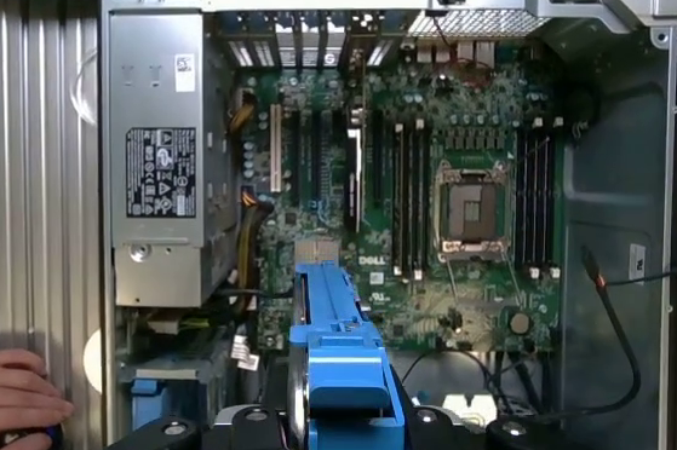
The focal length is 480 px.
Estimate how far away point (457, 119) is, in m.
0.478
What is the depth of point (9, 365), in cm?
48.0
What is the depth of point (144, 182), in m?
0.340
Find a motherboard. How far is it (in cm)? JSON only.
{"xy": [412, 173], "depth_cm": 47.7}
